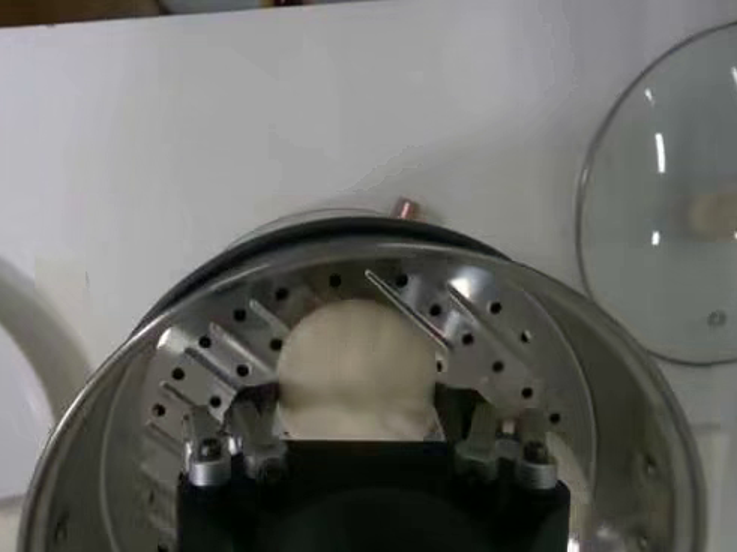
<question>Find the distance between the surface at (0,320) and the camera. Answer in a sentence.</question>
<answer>The surface at (0,320) is at a depth of 13.7 inches.</answer>
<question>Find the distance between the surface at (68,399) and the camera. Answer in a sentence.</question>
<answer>The surface at (68,399) is at a depth of 15.0 inches.</answer>
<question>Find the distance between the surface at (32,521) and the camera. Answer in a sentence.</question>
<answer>The surface at (32,521) is at a depth of 7.1 inches.</answer>
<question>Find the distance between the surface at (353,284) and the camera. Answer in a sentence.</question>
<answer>The surface at (353,284) is at a depth of 10.1 inches.</answer>
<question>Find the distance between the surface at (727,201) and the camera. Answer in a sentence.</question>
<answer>The surface at (727,201) is at a depth of 16.6 inches.</answer>
